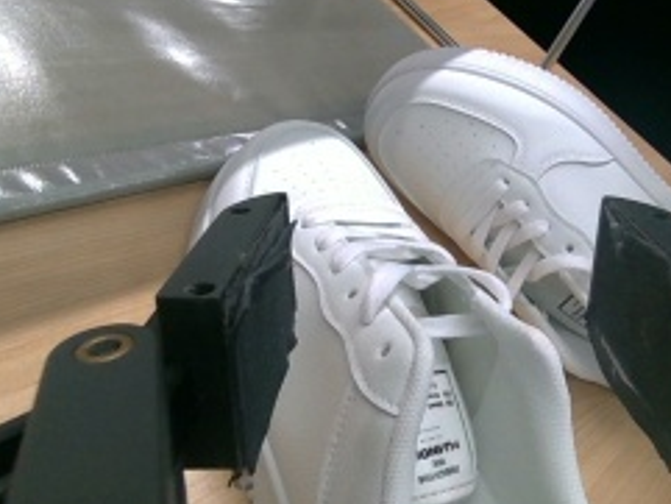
What's the distance to the spot at [627, 327] from the camera position in cm?
It's 9.4 cm away.
i need the depth for the spot at [299, 332]
Answer in cm.
Approximately 20.9 cm.
Which sits closer to the camera, the spot at [558, 121] or the spot at [661, 399], in this frame?
Going with the spot at [661, 399].
How far apart, point to point, are the spot at [661, 399] and the spot at [65, 171] in cm?
Just about 28.3 cm.
Tell me how far into the scene the spot at [335, 190] sits, measured from the camera. Answer in cm.
26.5 cm or so.
What's the camera's distance to the spot at [54, 210] in cm?
It's about 28.7 cm away.
What's the camera's distance to the spot at [65, 171] in cm?
Estimated at 29.9 cm.
